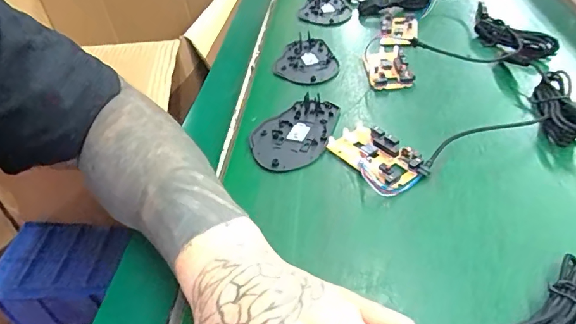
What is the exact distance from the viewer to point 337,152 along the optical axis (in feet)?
1.282

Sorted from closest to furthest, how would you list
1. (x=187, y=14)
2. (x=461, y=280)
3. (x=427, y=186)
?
(x=461, y=280) → (x=427, y=186) → (x=187, y=14)

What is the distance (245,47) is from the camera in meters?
1.173

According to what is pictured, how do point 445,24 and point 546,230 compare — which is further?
point 445,24

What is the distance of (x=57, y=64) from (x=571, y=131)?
408 millimetres

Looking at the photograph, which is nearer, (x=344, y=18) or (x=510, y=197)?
(x=510, y=197)

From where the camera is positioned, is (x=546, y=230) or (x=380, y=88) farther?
(x=380, y=88)

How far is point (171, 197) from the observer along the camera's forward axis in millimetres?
278

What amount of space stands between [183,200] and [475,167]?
0.239 m

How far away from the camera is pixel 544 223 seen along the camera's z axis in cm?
31.2

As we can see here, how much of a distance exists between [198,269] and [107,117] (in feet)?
0.513

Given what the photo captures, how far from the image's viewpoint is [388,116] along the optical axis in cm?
43.0

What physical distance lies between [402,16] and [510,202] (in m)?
0.350

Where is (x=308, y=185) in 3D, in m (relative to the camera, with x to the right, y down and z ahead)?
(0.017, 0.020, 0.366)

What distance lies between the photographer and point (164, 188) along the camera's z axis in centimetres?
28.7

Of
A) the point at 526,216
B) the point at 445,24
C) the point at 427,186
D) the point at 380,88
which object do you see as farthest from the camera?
the point at 445,24

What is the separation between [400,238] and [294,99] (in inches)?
8.00

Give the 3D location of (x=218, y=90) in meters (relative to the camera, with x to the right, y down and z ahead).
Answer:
(-0.196, -0.202, 1.231)

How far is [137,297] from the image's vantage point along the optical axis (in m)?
0.297

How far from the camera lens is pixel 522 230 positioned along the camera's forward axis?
30.8 cm

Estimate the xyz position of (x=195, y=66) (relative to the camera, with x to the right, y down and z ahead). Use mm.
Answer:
(-141, -146, 666)

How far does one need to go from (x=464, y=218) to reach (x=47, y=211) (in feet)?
2.783

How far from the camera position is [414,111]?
43.5 centimetres
